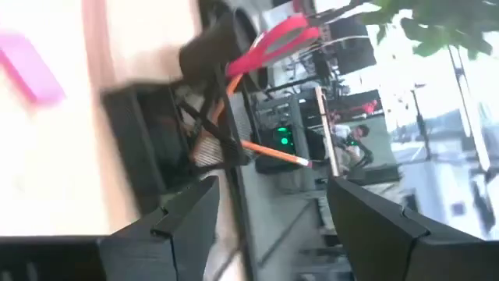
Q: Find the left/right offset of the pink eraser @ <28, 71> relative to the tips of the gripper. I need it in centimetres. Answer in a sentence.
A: The off-center distance of the pink eraser @ <28, 71> from the gripper centerline is 16.6 centimetres left.
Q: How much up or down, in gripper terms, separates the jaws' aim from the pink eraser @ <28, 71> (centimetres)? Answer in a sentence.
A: Seen from the wrist camera, the pink eraser @ <28, 71> sits off the gripper axis vertically, at 4.1 centimetres up.
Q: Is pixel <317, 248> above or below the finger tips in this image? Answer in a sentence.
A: In the image, pixel <317, 248> is below the finger tips.
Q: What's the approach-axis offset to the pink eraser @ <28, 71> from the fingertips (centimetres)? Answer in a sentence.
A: The axial distance from the jaws to the pink eraser @ <28, 71> is 8.4 centimetres.
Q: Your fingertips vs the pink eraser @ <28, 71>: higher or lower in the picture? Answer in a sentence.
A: In the picture, the fingertips appear lower than the pink eraser @ <28, 71>.
